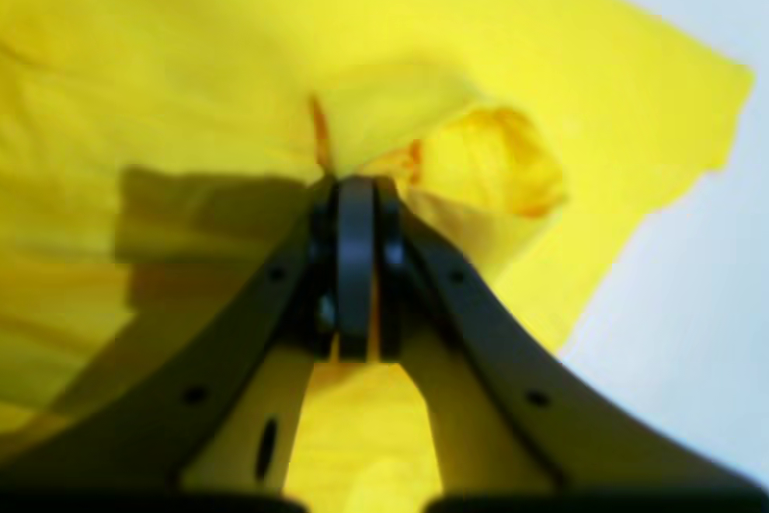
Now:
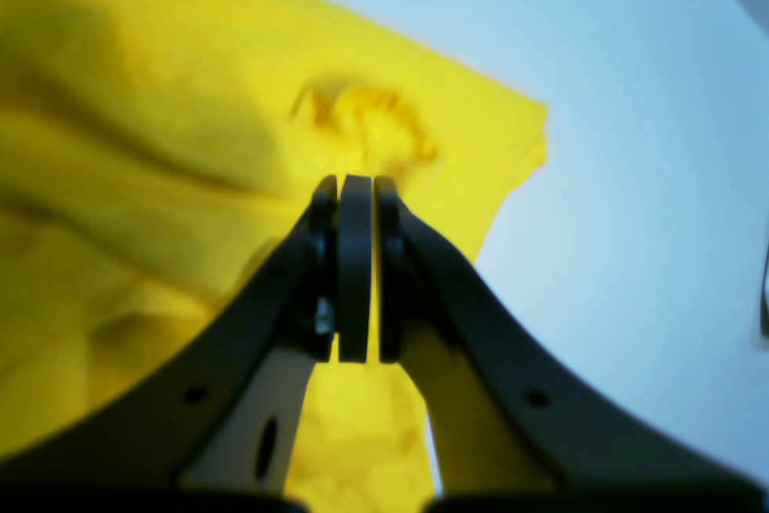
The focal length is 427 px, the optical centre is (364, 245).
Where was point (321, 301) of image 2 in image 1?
on the gripper
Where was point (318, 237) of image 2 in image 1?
on the gripper
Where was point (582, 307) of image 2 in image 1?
[715, 379]
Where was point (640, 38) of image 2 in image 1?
out of view
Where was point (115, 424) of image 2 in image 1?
on the gripper
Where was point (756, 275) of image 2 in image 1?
out of view
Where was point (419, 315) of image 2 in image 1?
on the gripper
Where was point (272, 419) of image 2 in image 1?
on the gripper
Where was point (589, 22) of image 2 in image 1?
out of view
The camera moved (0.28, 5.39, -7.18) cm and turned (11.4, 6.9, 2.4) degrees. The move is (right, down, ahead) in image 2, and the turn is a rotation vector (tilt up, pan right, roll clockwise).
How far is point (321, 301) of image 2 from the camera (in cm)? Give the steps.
Same point in image 1: it moves with the camera, so can't triangulate
Estimated depth ≈ 9.5 cm
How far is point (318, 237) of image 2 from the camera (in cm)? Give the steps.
Same point in image 1: it moves with the camera, so can't triangulate
Estimated depth ≈ 9.5 cm
